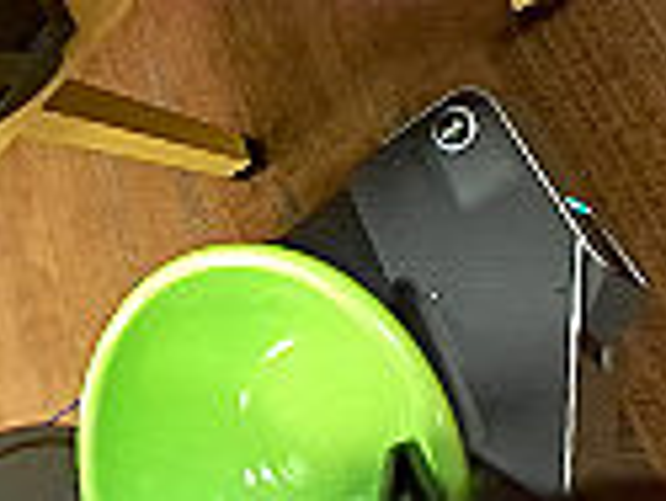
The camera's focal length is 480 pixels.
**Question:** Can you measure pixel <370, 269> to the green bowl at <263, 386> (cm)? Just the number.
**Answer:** 49.1

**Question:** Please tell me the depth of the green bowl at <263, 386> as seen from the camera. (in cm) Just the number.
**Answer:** 17.2

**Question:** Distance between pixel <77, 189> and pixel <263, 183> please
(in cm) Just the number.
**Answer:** 85.3

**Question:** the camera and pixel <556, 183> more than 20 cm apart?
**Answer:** Yep

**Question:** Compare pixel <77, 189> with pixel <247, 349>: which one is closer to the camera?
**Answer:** pixel <247, 349>

